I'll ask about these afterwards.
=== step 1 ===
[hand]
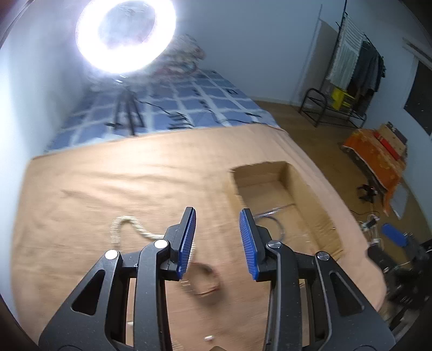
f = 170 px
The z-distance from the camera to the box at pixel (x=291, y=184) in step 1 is 38.3 cm.
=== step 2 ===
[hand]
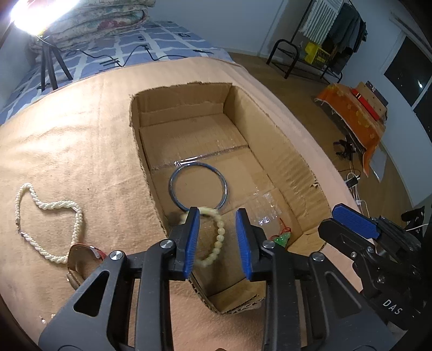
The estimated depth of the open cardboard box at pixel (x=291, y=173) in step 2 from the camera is 20.7 cm.
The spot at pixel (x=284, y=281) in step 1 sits 5.2 cm from the camera.
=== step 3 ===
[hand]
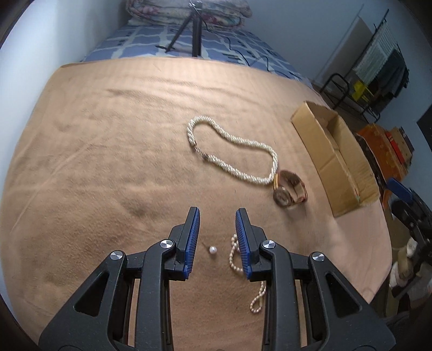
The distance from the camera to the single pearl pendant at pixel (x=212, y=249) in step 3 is 17.5 cm.
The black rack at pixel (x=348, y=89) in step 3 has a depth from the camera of 123.8 cm.
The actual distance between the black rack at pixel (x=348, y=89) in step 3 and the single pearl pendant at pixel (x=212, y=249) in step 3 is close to 206.4 cm.
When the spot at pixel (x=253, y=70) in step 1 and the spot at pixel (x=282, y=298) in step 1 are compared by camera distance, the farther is the spot at pixel (x=253, y=70) in step 1.
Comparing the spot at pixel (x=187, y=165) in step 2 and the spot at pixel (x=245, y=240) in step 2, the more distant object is the spot at pixel (x=187, y=165) in step 2.
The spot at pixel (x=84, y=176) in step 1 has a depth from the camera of 33.1 cm.
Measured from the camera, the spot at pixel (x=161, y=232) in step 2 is 16.7 cm away.
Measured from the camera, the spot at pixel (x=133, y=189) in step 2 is 18.5 cm away.
